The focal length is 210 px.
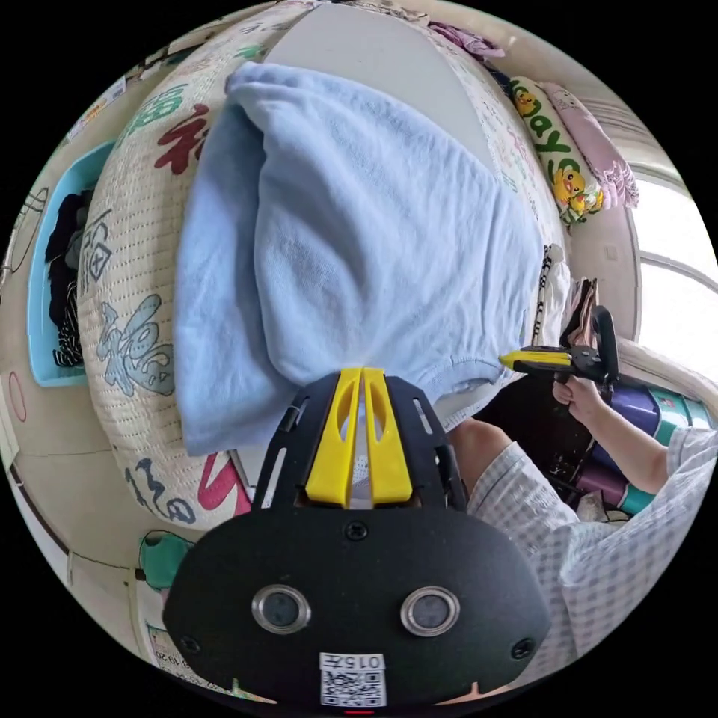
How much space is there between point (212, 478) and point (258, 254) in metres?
0.216

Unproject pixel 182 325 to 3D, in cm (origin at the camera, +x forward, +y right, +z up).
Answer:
(11.5, -12.9, 2.9)

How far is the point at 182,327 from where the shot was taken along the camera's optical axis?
11.5 centimetres

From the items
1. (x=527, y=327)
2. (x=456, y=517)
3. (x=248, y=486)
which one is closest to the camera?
(x=456, y=517)

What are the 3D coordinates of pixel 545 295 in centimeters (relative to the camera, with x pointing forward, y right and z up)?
(53.6, 63.5, 24.5)

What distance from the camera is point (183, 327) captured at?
0.116 metres

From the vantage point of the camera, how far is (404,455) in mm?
73

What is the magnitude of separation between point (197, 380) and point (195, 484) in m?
0.124

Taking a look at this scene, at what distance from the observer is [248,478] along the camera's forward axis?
0.175 metres

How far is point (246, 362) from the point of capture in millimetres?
151

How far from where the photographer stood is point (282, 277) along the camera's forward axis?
0.418ft

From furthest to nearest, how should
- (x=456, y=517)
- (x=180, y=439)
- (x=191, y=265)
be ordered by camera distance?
(x=180, y=439) > (x=191, y=265) > (x=456, y=517)

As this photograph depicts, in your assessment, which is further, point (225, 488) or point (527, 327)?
point (527, 327)

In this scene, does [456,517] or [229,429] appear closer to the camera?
[456,517]

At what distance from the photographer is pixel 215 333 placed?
0.133 meters

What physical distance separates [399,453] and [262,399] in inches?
5.23

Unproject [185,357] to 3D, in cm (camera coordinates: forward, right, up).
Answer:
(12.2, -13.1, 0.6)

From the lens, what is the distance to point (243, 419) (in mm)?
157

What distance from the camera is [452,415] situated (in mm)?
338

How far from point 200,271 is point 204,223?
1.56 inches

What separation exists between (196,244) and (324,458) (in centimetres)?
16.7

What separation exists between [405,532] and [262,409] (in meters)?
0.154

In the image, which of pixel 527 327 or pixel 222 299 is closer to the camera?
pixel 222 299
